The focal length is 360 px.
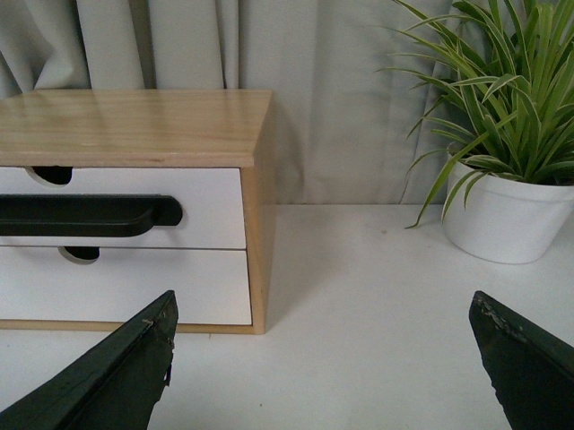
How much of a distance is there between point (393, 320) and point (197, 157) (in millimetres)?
288

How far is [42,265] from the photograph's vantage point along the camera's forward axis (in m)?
0.346

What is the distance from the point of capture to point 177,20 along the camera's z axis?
0.477m

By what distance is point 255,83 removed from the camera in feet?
1.727

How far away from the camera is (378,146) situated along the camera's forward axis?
1.935ft

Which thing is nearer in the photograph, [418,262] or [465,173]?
[465,173]

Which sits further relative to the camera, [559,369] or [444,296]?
[444,296]

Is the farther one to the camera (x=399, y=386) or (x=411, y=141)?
(x=411, y=141)

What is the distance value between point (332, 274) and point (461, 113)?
0.968 feet

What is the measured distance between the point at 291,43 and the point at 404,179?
0.292m

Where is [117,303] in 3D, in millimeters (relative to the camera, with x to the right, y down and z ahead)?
(-179, 88, 373)

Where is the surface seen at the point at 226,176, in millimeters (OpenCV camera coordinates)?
(-49, -35, 290)

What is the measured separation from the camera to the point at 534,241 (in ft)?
1.558

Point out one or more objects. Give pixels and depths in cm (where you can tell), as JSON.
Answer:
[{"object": "cabinet", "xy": [134, 124]}, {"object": "white pot", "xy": [507, 220], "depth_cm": 46.1}, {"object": "handle", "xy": [85, 215], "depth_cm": 29.1}]

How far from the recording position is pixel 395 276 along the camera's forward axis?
482mm

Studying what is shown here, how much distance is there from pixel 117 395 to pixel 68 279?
33.8 centimetres

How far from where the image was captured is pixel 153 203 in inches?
11.76

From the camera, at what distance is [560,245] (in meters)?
0.532
